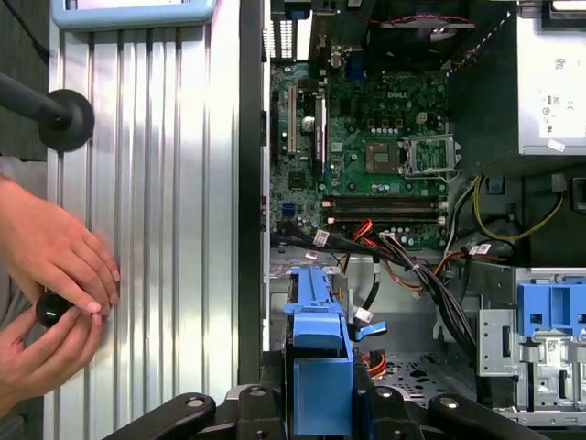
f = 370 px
[request] The small black knob at [50, 309] less wide than 2 inches? True or false?
[reply] true
